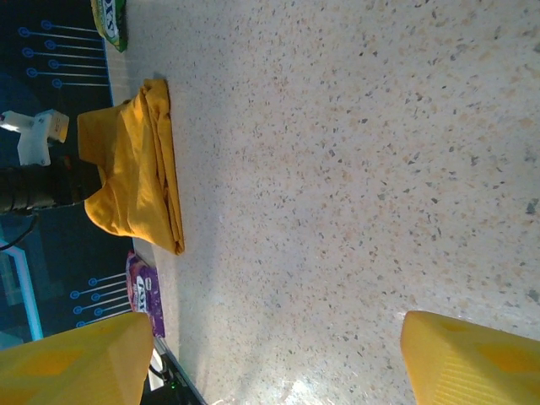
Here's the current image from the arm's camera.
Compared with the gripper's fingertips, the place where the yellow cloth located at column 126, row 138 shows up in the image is higher.
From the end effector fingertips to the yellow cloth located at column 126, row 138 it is 445 mm.
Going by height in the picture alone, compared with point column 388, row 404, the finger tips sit higher.
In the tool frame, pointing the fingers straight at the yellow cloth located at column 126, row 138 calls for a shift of 207 mm left and 48 mm down.
